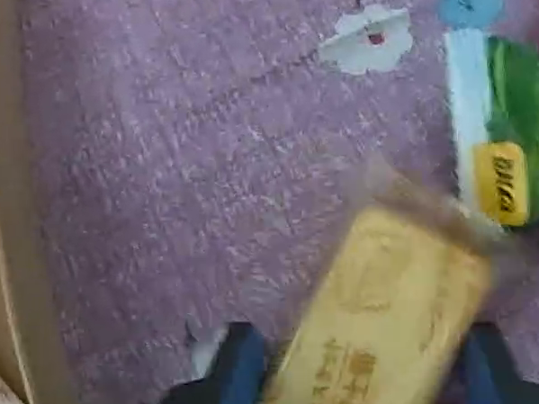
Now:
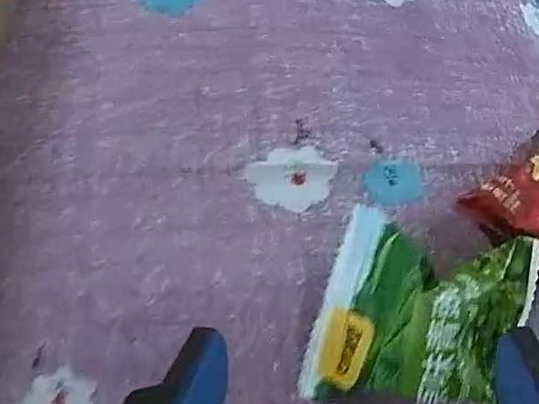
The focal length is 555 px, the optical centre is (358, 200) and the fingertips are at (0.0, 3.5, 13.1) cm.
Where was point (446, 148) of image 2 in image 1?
out of view
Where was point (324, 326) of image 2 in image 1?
[468, 169]
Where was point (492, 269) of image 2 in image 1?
out of view
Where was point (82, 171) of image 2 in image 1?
[152, 129]
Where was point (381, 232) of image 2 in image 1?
[485, 50]
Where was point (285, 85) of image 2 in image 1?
out of view
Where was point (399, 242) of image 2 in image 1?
[509, 50]
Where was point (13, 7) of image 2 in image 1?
[12, 19]
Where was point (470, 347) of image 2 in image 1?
out of view
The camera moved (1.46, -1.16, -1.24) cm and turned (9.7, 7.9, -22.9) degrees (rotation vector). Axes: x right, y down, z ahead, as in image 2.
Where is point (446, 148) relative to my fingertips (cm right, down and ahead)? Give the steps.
Same point in image 1: out of view, so can't triangulate
Depth by eye: about 18.6 cm
Right of the camera = (x - centre x) * depth / focal length = (446 - 358) * 18.6 / 555 = 2.9 cm
Down from the camera = (y - centre y) * depth / focal length = (148 - 200) * 18.6 / 555 = -1.7 cm
Offset = (right, down, depth) - fingertips = (2.9, -1.7, 18.6) - (0.0, 3.5, 13.1) = (2.9, -5.2, 5.5) cm
Is that point where the fingertips would close? no
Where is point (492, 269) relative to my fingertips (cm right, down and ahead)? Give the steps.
Same point in image 1: out of view, so can't triangulate
Depth by eye: about 14.4 cm
Right of the camera = (x - centre x) * depth / focal length = (492 - 358) * 14.4 / 555 = 3.5 cm
Down from the camera = (y - centre y) * depth / focal length = (269 - 200) * 14.4 / 555 = 1.8 cm
Offset = (right, down, depth) - fingertips = (3.5, 1.8, 14.4) - (0.0, 3.5, 13.1) = (3.5, -1.7, 1.3) cm
Is that point where the fingertips would close? no
